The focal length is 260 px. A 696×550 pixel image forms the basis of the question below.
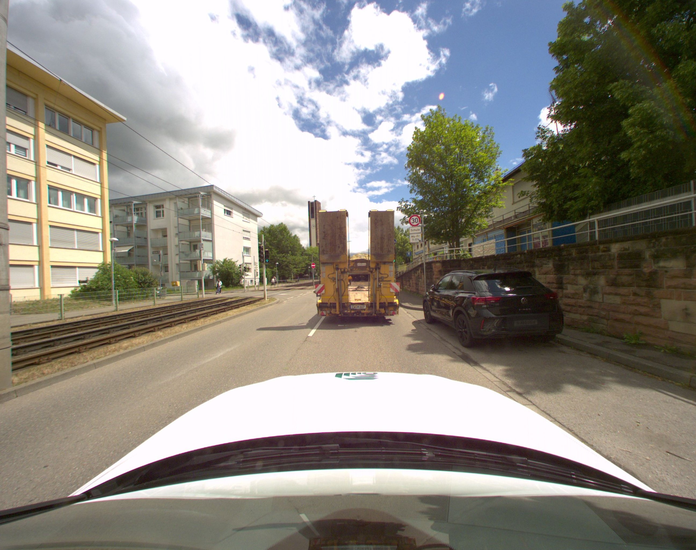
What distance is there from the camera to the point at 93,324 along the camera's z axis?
31.4 feet

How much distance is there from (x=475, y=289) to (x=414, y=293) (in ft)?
35.8

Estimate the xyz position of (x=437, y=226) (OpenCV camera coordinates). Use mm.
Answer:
(5058, -2795, 15671)

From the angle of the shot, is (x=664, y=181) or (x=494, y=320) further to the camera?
(x=664, y=181)

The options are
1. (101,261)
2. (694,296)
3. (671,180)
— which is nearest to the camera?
(694,296)

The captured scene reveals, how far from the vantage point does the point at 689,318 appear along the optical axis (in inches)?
148

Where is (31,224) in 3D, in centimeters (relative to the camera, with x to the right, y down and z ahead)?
(-2005, -304, 1625)

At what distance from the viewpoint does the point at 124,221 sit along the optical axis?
3690cm

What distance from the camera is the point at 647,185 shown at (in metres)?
7.01

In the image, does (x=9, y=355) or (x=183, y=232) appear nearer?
(x=9, y=355)

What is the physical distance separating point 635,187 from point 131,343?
14.0 metres

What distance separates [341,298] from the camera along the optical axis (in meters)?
7.82

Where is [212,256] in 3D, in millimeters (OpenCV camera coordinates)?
(-19212, -2361, 35608)

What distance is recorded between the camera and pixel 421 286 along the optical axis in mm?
14424

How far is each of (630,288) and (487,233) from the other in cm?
1927

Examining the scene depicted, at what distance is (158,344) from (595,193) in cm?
1225

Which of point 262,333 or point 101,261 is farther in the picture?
point 101,261

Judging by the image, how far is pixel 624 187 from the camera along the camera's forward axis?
24.5ft

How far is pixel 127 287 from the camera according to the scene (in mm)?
17745

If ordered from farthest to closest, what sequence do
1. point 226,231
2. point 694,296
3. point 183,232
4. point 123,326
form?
point 226,231, point 183,232, point 123,326, point 694,296

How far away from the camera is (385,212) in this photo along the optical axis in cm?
772

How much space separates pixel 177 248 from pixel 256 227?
12.3 m

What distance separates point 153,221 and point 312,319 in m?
41.4
